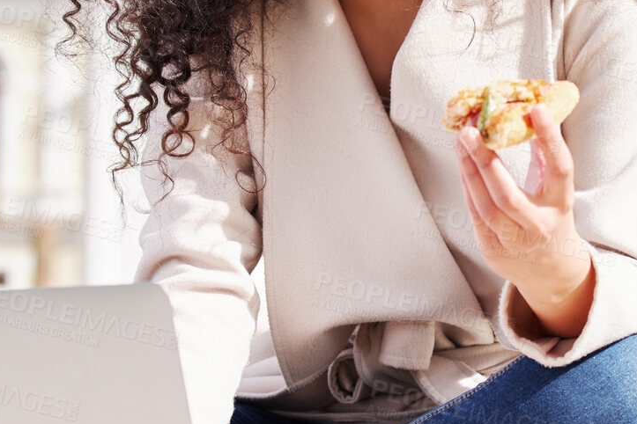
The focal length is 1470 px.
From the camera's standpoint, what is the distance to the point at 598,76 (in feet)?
6.28

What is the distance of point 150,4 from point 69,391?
3.06 feet

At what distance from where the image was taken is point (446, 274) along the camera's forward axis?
6.58 feet

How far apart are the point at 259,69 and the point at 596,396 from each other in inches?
30.4

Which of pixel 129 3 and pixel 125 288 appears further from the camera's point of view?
pixel 129 3

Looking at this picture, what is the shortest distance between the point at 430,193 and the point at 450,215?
0.05 meters

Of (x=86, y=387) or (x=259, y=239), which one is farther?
(x=259, y=239)

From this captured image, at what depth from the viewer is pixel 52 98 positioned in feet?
64.0

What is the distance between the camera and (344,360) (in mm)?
2115

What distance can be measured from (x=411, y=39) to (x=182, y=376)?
811 millimetres

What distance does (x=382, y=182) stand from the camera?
6.73 feet

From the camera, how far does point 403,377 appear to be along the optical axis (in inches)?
81.6

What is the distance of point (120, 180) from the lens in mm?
4115

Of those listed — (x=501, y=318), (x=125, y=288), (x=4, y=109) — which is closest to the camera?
(x=125, y=288)

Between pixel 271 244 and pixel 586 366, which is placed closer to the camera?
pixel 586 366

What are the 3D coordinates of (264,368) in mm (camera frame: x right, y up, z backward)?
(-79, -233, -2235)

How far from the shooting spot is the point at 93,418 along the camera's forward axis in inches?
55.4

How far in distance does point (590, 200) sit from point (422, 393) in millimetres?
424

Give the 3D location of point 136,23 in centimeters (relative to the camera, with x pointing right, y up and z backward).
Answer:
(-27, 28, -223)

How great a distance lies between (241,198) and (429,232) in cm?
29

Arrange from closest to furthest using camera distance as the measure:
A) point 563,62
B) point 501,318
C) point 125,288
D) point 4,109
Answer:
point 125,288 < point 501,318 < point 563,62 < point 4,109

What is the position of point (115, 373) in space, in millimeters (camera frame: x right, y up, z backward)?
(-184, -147, -1378)

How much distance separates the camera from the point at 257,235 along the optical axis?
2.15 m
